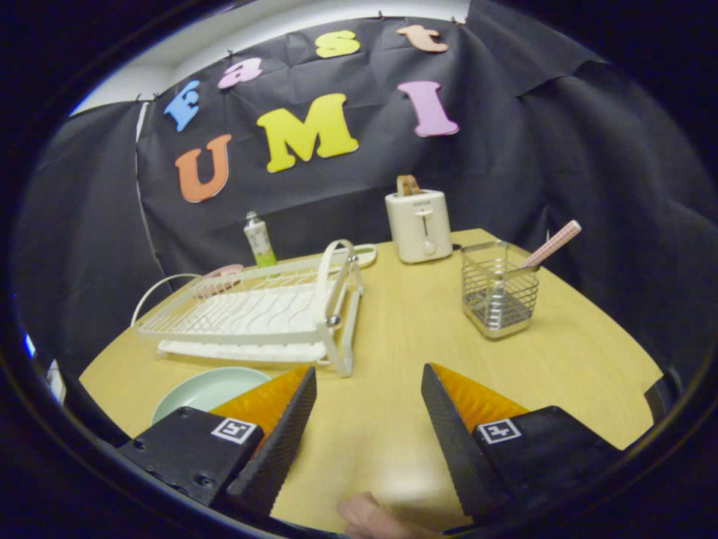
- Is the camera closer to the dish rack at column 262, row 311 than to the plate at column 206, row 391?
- No.
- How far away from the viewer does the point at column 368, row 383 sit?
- 0.239 m.
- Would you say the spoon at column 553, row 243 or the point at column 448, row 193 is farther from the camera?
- The point at column 448, row 193.
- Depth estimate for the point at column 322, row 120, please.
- 0.709 m.
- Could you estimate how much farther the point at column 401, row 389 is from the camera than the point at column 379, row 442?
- 0.065 m.
